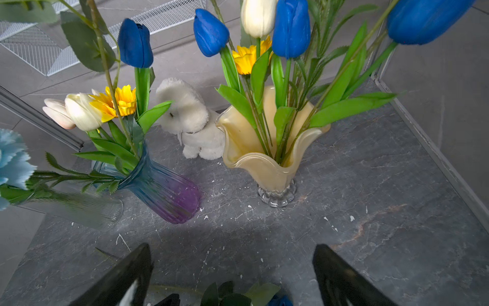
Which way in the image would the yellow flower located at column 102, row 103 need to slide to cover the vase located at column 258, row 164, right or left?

right

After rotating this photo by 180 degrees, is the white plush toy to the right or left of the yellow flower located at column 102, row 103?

left

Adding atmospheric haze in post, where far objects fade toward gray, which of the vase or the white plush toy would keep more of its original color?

the vase

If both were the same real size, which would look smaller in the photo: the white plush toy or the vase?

the white plush toy

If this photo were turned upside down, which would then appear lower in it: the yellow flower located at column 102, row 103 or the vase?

the yellow flower

